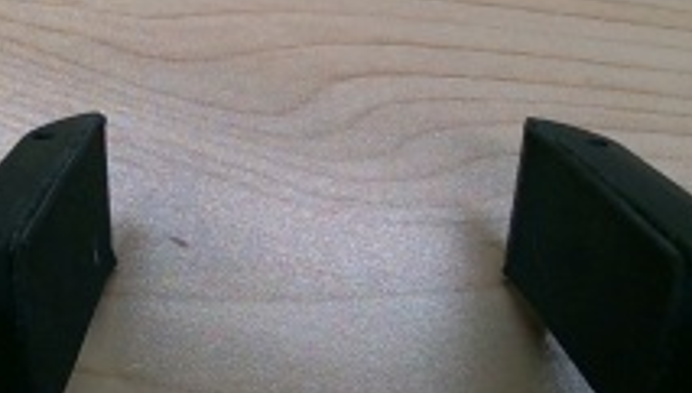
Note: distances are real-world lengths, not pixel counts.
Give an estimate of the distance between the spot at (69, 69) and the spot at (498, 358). 8 cm
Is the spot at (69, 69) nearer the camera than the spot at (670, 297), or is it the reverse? the spot at (670, 297)
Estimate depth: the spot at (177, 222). 11 cm
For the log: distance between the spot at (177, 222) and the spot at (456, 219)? 4 cm
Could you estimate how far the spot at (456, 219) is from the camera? 11 cm
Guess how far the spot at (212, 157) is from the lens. 11 cm
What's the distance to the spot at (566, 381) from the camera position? 11 cm
